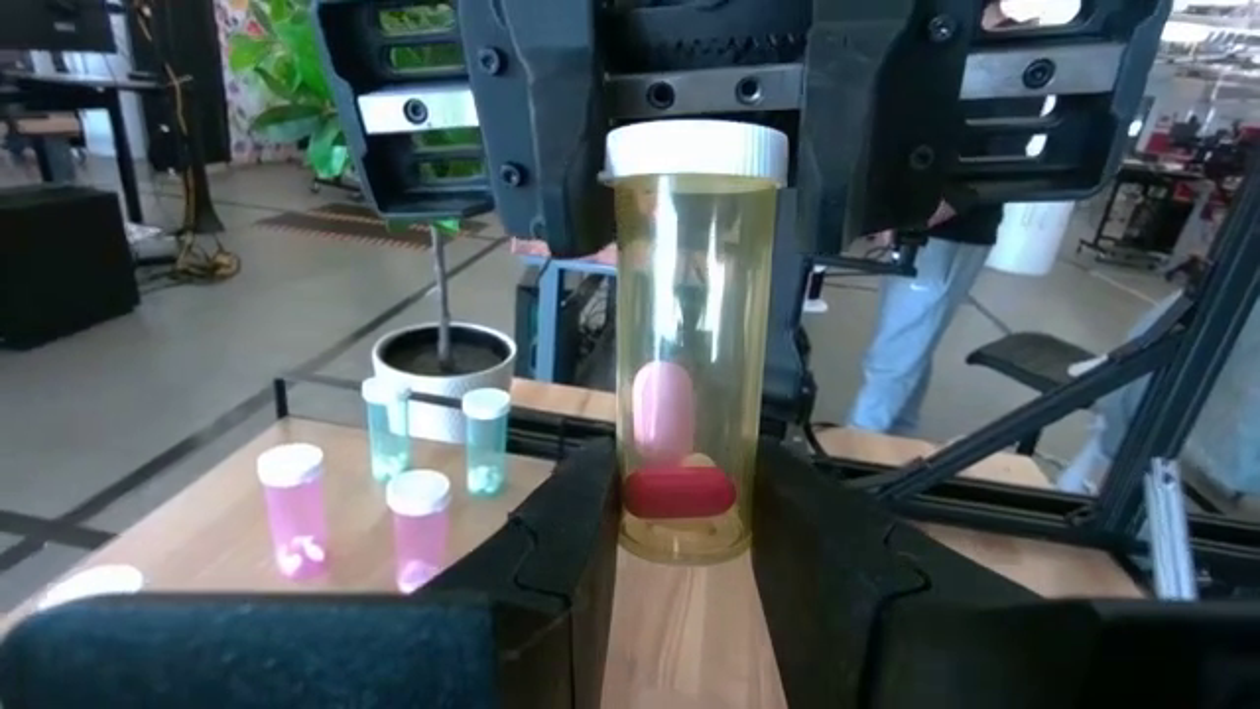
how long is the pink bottle located at (290, 463) actually, not in the image
1. 3.0 cm
2. 31.3 cm
3. 14.4 cm
4. 6.6 cm
4
Tell me how wide the pill bottle located at (697, 170) is.
1. 4.2 cm
2. 2.2 cm
3. 0.6 cm
4. 1.2 cm
2
Can u tell how long the pill bottle located at (697, 170) is
1. 3.1 cm
2. 6.4 cm
2
what is distance of the pill bottle located at (697, 170) to the camera
1. 9.0 cm
2. 4.9 cm
1
